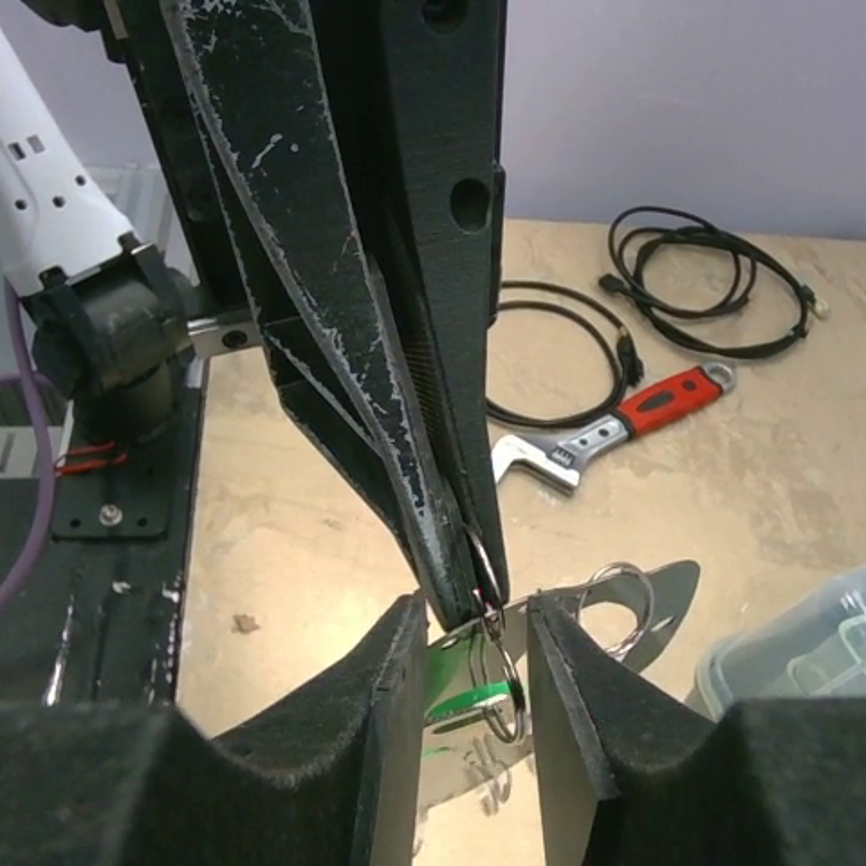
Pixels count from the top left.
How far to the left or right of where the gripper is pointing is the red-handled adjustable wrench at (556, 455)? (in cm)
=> Relative to the jaws, the side-to-side position of the red-handled adjustable wrench at (556, 455) is 5.4 centimetres right.
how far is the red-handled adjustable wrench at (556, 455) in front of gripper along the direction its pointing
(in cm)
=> In the pointing direction, the distance still to close between the jaws and the red-handled adjustable wrench at (556, 455) is 31.8 centimetres.
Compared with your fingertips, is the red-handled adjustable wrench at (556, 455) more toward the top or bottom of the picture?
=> The red-handled adjustable wrench at (556, 455) is nearer the top of the picture than the fingertips.
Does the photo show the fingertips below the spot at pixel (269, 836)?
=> No.
